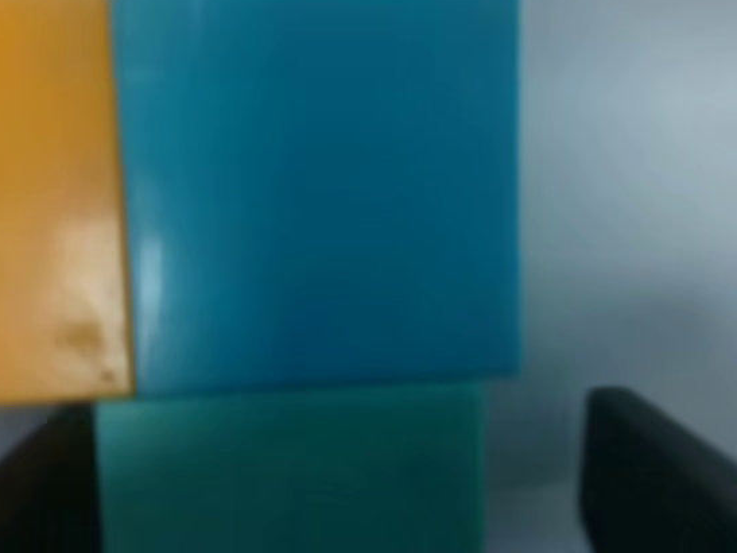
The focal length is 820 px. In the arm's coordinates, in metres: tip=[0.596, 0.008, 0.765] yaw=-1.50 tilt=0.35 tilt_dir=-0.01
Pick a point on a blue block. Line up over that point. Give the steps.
Blue block: at (319, 134)
Spot straight below the gripper: (325, 434)
Error right in the image ≈ -0.004 m
Error up in the image ≈ 0.041 m
Image right, in the arm's axes = (cos(yaw), sin(yaw)) = (cos(-1.50), sin(-1.50)) = (0.071, -0.997)
Image up, in the arm's axes = (-sin(yaw), cos(yaw)) = (0.997, 0.071)
Move = error right × image right + error up × image up = -0.004 × (0.071, -0.997) + 0.041 × (0.997, 0.071) = (0.041, 0.007) m
New position = tip + move = (0.596, 0.008) + (0.041, 0.007) = (0.637, 0.015) m
Length of the move = √(0.041² + 0.007²) = 0.042 m
Lined up before moving (within 0.02 m)? 0.042 ≥ 0.02, so no
